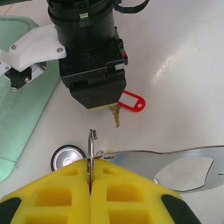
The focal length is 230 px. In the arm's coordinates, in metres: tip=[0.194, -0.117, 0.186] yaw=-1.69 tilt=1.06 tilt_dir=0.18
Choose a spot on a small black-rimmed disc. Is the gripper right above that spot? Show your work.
Small black-rimmed disc: at (64, 156)
Where the gripper would land: (172, 200)
Gap right in the image ≈ -0.119 m
Gap up in the image ≈ 0.054 m
Image right, in the arm's axes = (cos(yaw), sin(yaw)) = (cos(-1.69), sin(-1.69)) = (-0.119, -0.993)
Image up, in the arm's axes = (-sin(yaw), cos(yaw)) = (0.993, -0.119)
Move = gap right × image right + gap up × image up = -0.119 × (-0.119, -0.993) + 0.054 × (0.993, -0.119) = (0.068, 0.112) m
Target = tip + move = (0.194, -0.117) + (0.068, 0.112) = (0.262, -0.005) m
Length of the move = √(0.068² + 0.112²) = 0.131 m
Lined up (within 0.02 m)? 0.131 ≥ 0.02, so no
